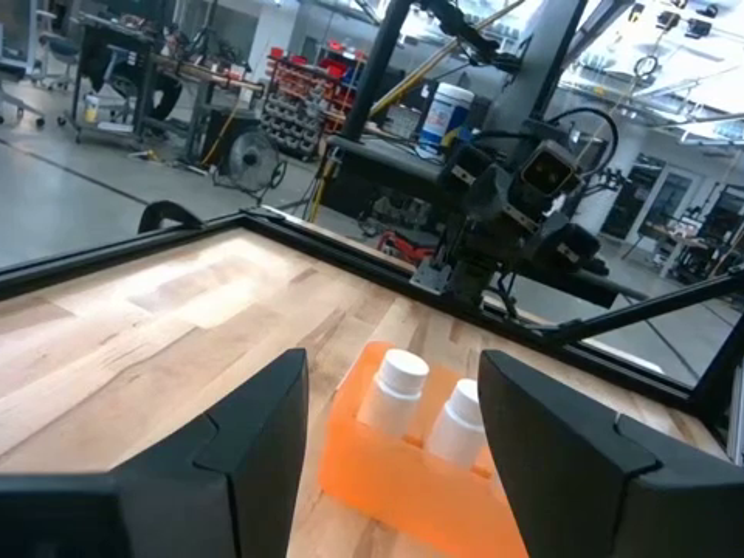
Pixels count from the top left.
> Distance, please: fingertips to the white bottle cap near (402, 374). Roughly is fine.
roughly 28 cm
> Distance, please: fingertips to the orange basket near (436, 501). Roughly is fine.
roughly 23 cm
